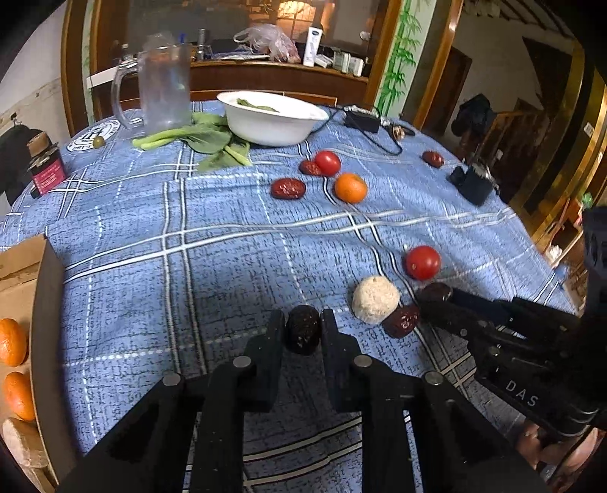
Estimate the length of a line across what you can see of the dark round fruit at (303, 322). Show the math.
Real size: about 2.7 cm
Opposite edges: (302, 355), (304, 304)
Size in the image = sqrt((304 - 302)^2 + (355 - 304)^2) = 51 px
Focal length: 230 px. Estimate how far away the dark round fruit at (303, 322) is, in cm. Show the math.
Distance = focal length * real size / size in the image = 230 * 2.7 / 51 = 12.2 cm
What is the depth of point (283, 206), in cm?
20.4
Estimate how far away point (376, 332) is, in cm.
14.3
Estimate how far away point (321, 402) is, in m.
0.109
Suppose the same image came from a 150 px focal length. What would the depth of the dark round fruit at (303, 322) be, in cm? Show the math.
Distance = focal length * real size / size in the image = 150 * 2.7 / 51 = 7.9 cm
